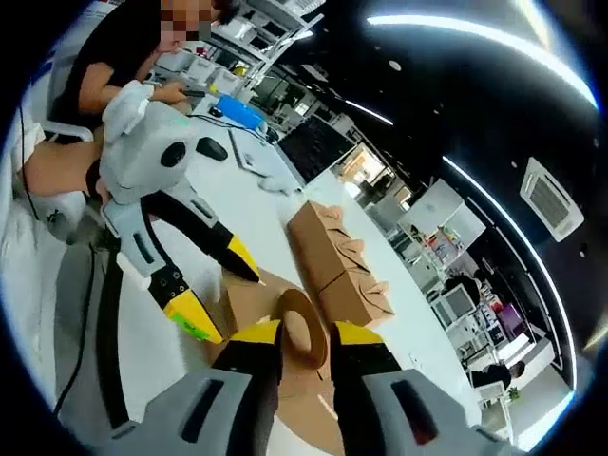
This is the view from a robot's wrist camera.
Compute the depth of the spot at pixel (x=443, y=300) in camera coordinates. Give it in m. Answer: About 2.04 m.
How far is the spot at pixel (x=240, y=237) from me, looking through this camera? Give it in m. Answer: About 0.33 m.
Which is more close to camera, the spot at pixel (x=358, y=216) or the spot at pixel (x=391, y=233)? Answer: The spot at pixel (x=358, y=216).
distance camera the spot at pixel (x=372, y=145)
Give it in m. Answer: About 4.80 m.
